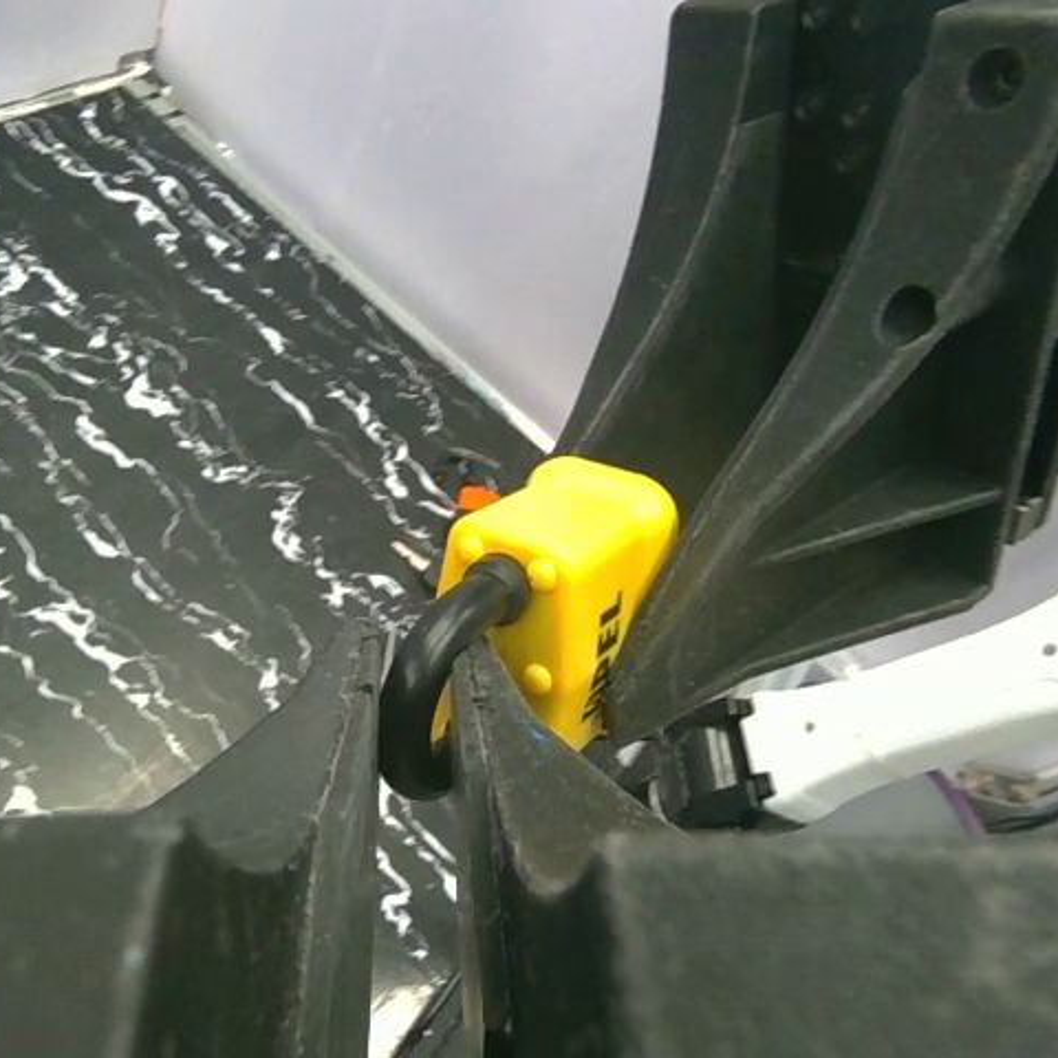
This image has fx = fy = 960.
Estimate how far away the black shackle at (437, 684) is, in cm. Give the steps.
True size ≈ 3.7 cm
Edges: (393, 789), (492, 555)
Size in the image = √((492 - 393)² + (789 - 555)²) = 254 px
Distance from the camera = focal length · true size / size in the image = 960 · 3.7 / 254 = 14.0 cm
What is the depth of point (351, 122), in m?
0.818
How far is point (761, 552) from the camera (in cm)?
15.7
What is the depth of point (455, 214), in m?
0.803
